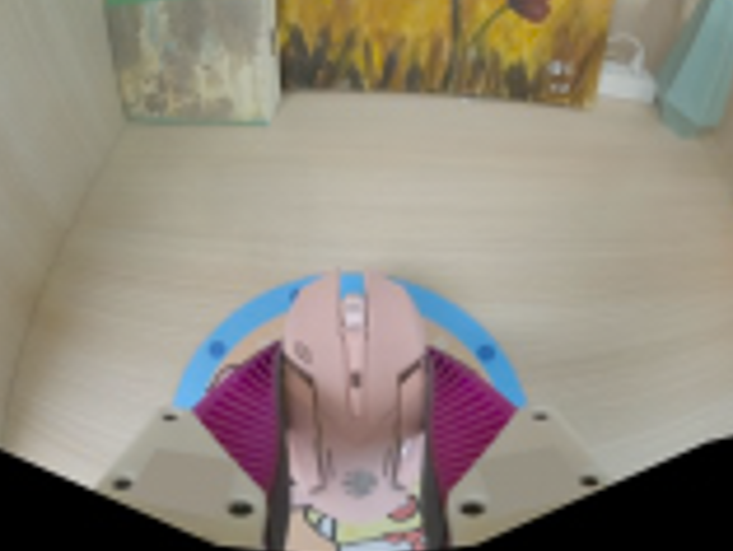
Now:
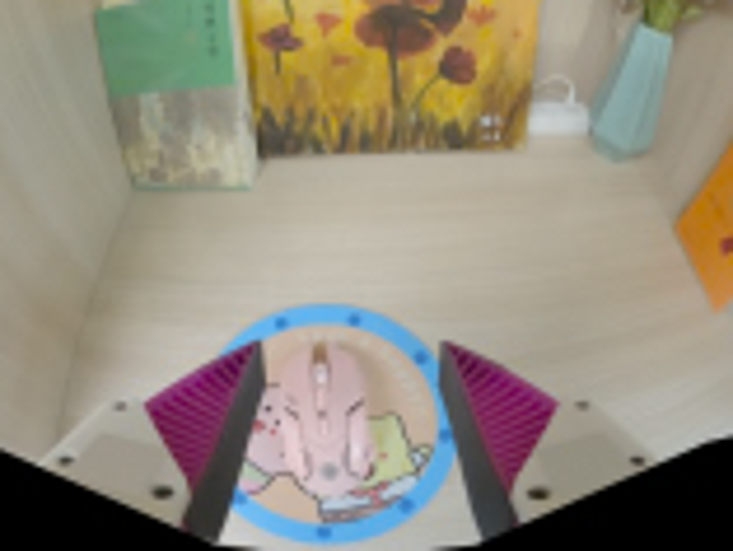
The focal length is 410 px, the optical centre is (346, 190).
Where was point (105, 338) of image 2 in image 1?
[69, 300]
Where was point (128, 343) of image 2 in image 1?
[96, 309]
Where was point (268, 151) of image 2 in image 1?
[293, 82]
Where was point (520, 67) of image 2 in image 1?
[596, 11]
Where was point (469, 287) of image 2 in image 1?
[542, 262]
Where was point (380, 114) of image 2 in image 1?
[434, 45]
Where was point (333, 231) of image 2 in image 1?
[372, 180]
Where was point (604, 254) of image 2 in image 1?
[682, 236]
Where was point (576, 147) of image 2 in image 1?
[641, 115]
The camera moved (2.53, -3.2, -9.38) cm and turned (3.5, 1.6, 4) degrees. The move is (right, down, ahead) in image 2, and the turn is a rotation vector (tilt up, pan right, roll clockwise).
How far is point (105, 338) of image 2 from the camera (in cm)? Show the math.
Same point in image 1: (69, 300)
Lens distortion: too large to triangulate
Depth by eye ≈ 34.1 cm
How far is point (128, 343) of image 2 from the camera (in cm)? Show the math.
Same point in image 1: (96, 309)
Lens distortion: too large to triangulate
Depth by eye ≈ 33.8 cm
